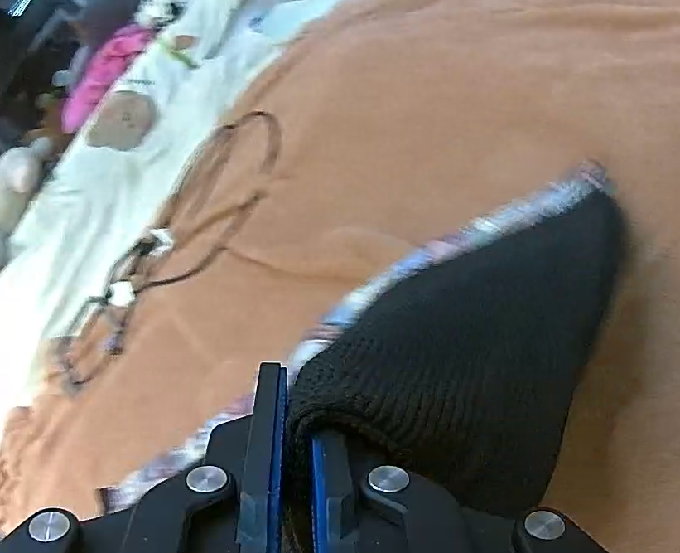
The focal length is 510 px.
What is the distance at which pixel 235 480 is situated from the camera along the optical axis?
0.267 feet

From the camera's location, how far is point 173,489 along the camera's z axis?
74 mm

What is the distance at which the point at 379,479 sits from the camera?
0.269 ft

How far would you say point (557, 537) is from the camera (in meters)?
0.07

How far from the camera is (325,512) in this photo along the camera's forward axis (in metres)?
0.08

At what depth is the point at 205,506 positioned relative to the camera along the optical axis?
0.07m

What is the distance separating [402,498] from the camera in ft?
0.25

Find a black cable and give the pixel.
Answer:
(180,278)

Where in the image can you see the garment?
[466, 354]

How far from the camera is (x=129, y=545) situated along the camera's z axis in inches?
2.40
